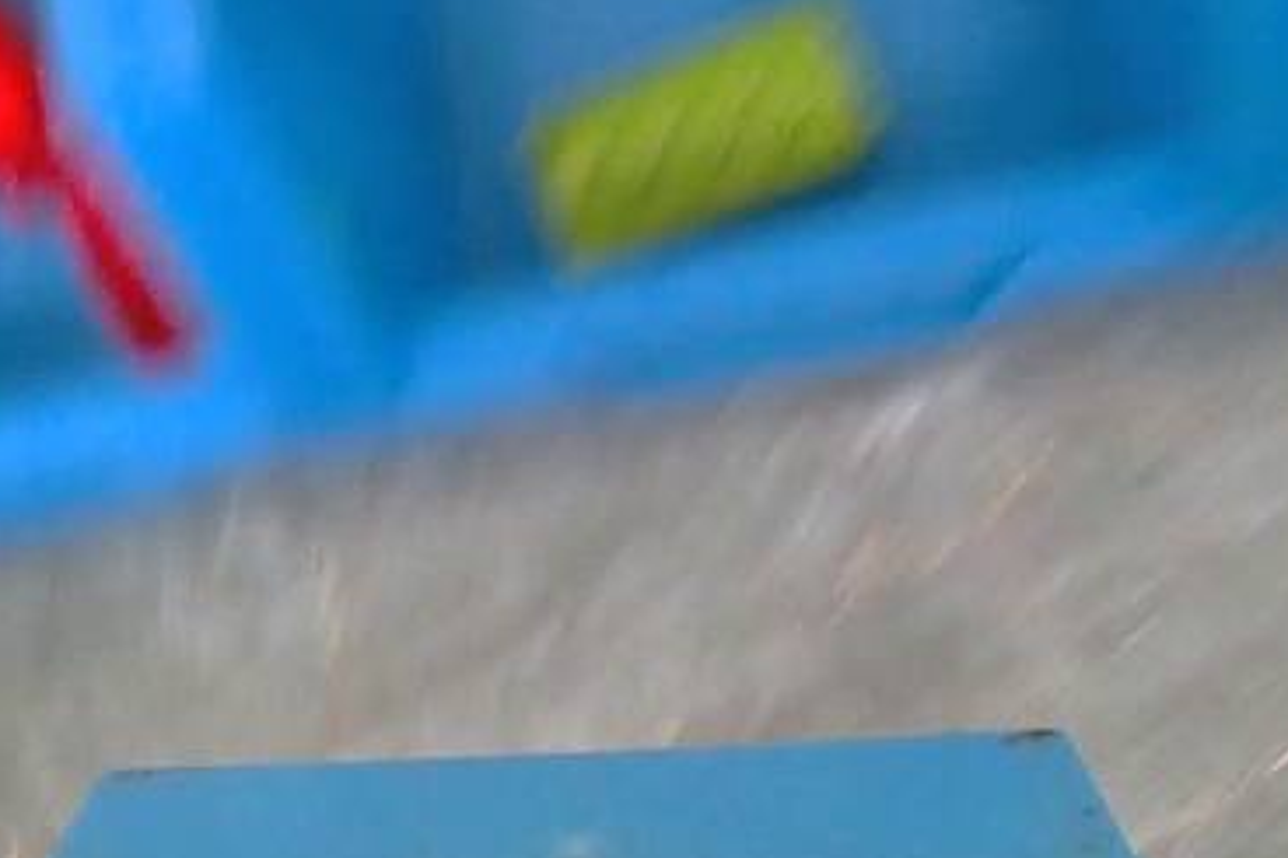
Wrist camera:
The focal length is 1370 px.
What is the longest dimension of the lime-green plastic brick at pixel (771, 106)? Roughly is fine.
7cm
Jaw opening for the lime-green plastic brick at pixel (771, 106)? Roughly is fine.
3cm
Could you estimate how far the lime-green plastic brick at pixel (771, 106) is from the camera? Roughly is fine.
26cm
